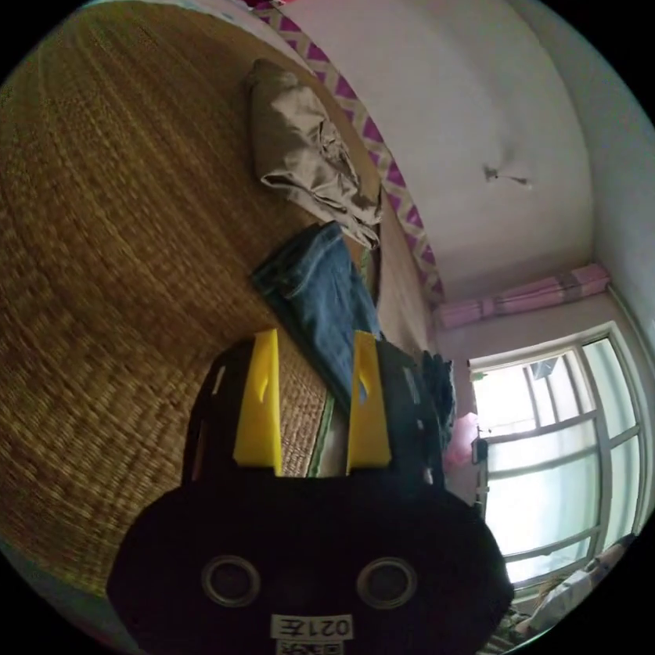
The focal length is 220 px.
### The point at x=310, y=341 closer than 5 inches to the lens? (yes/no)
no

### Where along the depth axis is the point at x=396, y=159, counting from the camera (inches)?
56.8 inches

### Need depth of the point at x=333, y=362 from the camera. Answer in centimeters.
31.5 centimeters

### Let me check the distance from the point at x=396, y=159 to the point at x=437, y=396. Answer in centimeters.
174.4 centimeters

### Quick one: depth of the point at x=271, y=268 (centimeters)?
26.8 centimeters

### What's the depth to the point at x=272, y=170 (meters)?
0.258 meters

